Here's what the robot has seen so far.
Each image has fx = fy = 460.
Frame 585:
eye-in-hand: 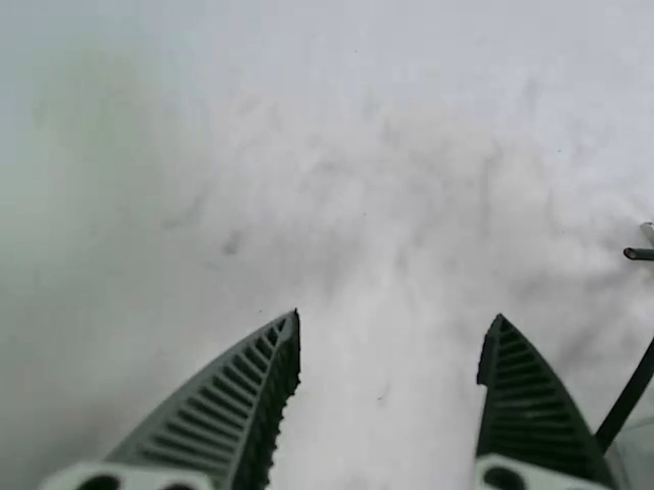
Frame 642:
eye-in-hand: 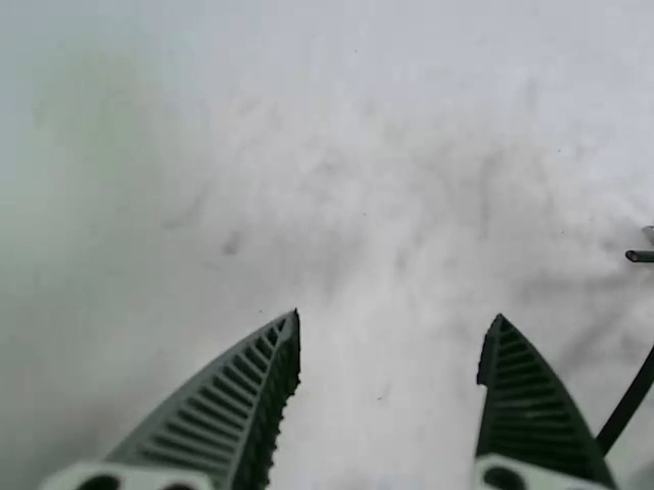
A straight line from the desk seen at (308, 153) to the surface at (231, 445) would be 4.5 inches long.
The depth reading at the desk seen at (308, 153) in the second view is 6.9 inches.
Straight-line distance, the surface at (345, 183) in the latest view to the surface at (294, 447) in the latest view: 3.7 inches.
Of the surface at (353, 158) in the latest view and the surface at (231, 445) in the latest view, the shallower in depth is the surface at (231, 445) in the latest view.
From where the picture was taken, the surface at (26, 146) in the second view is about 7.0 inches away.
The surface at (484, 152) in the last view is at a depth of 6.8 inches.
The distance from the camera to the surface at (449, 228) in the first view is 6.6 inches.
